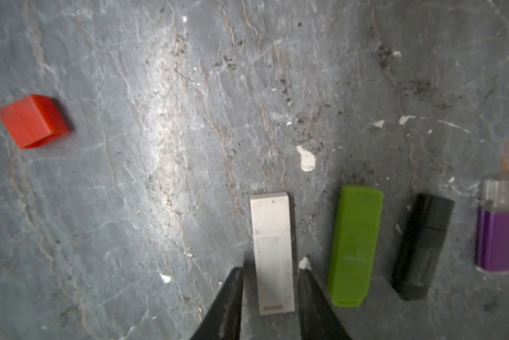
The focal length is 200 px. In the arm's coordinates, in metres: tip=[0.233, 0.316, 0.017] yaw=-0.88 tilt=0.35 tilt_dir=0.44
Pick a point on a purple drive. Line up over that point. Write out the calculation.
Purple drive: pixel (501, 195)
Going straight down, the gripper lands at: (275, 273)
Error right in the picture ≈ 0.116 m
Error up in the picture ≈ 0.037 m
Picture right, in the arm's axes = (cos(yaw), sin(yaw)) = (cos(-0.88), sin(-0.88)) = (0.637, -0.771)
Picture up, in the arm's axes = (-sin(yaw), cos(yaw)) = (0.771, 0.637)
Move = error right · picture right + error up · picture up = 0.116 · (0.637, -0.771) + 0.037 · (0.771, 0.637) = (0.102, -0.066) m
New position = tip + move = (0.233, 0.316) + (0.102, -0.066) = (0.335, 0.250) m
Length of the move = √(0.102² + (-0.066)²) = 0.121 m
Already lined up (within 0.02 m)? 0.121 ≥ 0.02, so no
